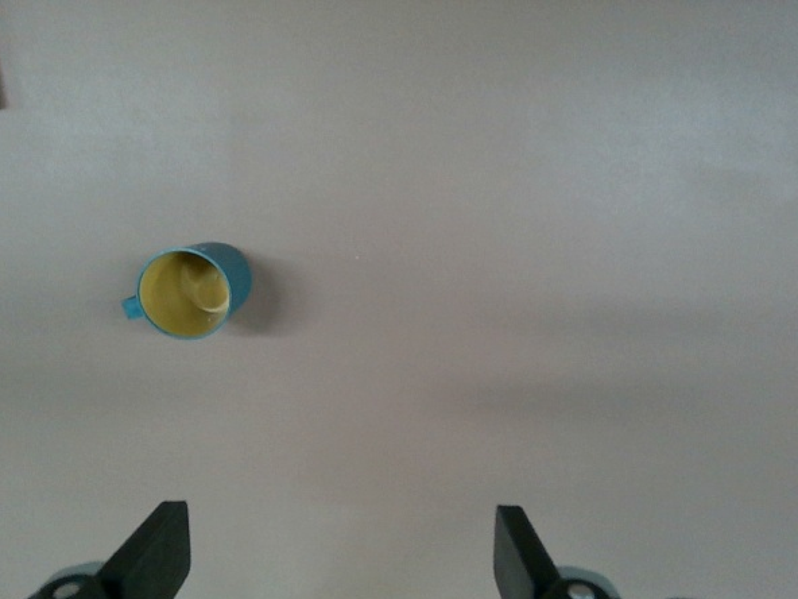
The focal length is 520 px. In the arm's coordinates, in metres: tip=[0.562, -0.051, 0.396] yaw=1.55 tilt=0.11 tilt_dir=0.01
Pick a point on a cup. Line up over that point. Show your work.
Cup: pixel (193, 286)
Going straight down, the gripper lands at: (365, 299)
Error right in the image ≈ -0.179 m
Error up in the image ≈ 0.017 m
Image right, in the arm's axes = (cos(yaw), sin(yaw)) = (cos(1.55), sin(1.55)) = (0.021, 1.000)
Image up, in the arm's axes = (-sin(yaw), cos(yaw)) = (-1.000, 0.021)
Move = error right × image right + error up × image up = -0.179 × (0.021, 1.000) + 0.017 × (-1.000, 0.021) = (-0.021, -0.179) m
New position = tip + move = (0.562, -0.051) + (-0.021, -0.179) = (0.541, -0.230) m
Distance to move = √((-0.021)² + (-0.179)²) = 0.180 m
Lined up before the move (within 0.02 m)? 0.180 ≥ 0.02, so no
